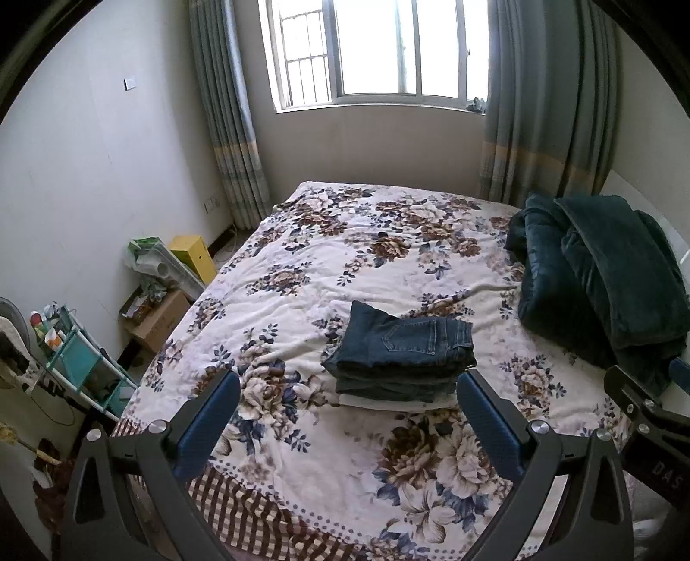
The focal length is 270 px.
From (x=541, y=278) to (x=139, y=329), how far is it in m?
1.865

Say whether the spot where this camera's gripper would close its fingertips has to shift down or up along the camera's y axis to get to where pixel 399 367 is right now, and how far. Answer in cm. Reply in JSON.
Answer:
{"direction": "down", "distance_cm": 12.3}

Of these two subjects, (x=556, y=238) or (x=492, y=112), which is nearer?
(x=556, y=238)

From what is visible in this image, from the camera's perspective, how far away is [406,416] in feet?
1.862

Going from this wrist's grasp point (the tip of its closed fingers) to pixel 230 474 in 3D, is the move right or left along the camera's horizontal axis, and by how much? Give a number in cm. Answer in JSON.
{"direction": "left", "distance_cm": 27.3}

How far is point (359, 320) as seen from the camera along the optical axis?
639 millimetres

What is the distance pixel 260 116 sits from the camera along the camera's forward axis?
4.903 ft

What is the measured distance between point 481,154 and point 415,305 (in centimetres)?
114.6

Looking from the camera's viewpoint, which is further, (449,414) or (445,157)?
(445,157)

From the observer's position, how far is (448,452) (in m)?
0.488

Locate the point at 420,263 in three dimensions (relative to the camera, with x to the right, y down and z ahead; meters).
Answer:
(0.267, -0.100, 0.946)

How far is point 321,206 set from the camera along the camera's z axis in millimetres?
1319

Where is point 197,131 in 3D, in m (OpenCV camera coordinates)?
(-1.095, -1.167, 1.446)

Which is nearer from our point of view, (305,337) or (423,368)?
(423,368)

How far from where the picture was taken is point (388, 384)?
1.782 ft

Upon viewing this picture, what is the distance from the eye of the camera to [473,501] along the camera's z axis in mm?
390

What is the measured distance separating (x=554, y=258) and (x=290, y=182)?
5.765 ft

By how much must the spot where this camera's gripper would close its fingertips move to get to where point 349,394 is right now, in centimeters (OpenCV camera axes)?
(0.6, 20.4, 45.0)

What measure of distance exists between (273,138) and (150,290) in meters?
1.302

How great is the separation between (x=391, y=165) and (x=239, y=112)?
1.088m

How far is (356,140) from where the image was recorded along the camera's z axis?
58.40 inches

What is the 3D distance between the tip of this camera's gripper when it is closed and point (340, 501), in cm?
50.4

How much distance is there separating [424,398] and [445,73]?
1.704 m

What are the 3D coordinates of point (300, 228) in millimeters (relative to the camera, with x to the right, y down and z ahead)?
(-216, -292, 1196)

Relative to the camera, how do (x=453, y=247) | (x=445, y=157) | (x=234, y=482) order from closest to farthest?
(x=234, y=482) → (x=453, y=247) → (x=445, y=157)

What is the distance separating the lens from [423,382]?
0.525 meters

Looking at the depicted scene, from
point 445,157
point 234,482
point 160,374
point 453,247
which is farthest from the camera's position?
point 445,157
